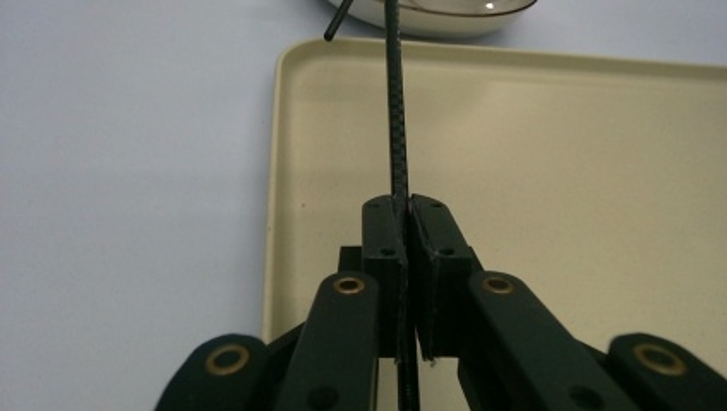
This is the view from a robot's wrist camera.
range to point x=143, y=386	0.108 m
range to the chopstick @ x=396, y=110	0.120 m
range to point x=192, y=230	0.141 m
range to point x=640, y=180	0.193 m
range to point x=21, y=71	0.183 m
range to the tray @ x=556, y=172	0.188 m
